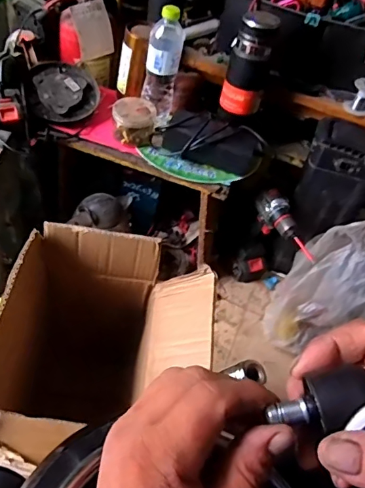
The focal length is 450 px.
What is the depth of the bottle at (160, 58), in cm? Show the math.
Edges: (176, 6), (154, 125)
True span ≈ 23.9 cm
Apparent span = √((176 − 154)² + (125 − 6)²) = 121 px
Depth = focal length × true span / apparent span = 450 × 23.9 / 121 = 88.9 cm
